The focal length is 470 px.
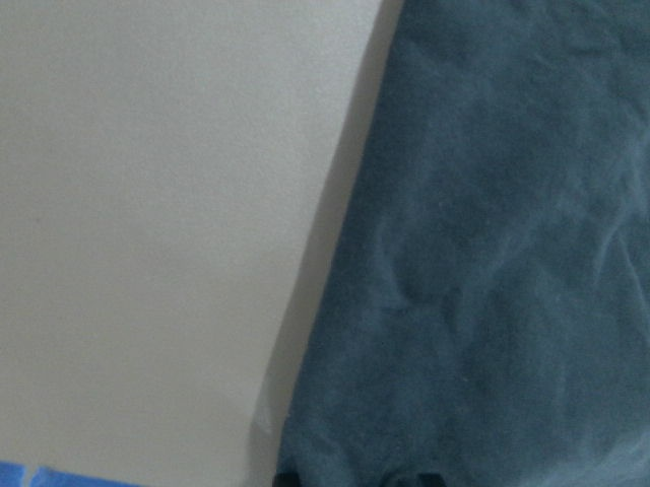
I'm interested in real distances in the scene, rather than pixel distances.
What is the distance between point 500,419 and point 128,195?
14.0 cm

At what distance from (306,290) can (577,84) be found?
0.404 ft

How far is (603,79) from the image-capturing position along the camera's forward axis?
0.570 ft

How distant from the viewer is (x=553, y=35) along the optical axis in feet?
0.54

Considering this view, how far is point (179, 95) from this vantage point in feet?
0.43

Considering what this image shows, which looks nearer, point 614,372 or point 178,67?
point 178,67

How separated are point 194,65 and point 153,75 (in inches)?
0.44

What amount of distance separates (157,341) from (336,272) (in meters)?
0.06

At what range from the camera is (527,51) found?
16.2cm

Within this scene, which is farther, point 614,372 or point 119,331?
point 614,372

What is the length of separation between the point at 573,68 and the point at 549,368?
10.9 centimetres

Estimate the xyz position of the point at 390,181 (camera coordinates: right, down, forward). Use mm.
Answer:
(21, -21, 150)

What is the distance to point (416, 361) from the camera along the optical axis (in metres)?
0.16

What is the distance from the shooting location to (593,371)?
7.04 inches

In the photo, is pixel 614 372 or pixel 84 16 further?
pixel 614 372

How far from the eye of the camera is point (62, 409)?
0.425ft

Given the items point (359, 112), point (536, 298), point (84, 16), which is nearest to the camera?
point (84, 16)

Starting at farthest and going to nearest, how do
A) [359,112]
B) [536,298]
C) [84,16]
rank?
[536,298]
[359,112]
[84,16]

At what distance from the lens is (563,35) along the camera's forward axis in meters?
0.17

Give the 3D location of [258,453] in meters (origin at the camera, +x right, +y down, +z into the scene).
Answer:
(-0.021, 0.065, 0.149)

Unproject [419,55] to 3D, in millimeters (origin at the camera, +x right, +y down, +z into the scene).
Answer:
(30, -60, 149)

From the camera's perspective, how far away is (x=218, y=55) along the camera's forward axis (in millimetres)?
132

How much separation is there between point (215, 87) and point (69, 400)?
9.6 centimetres
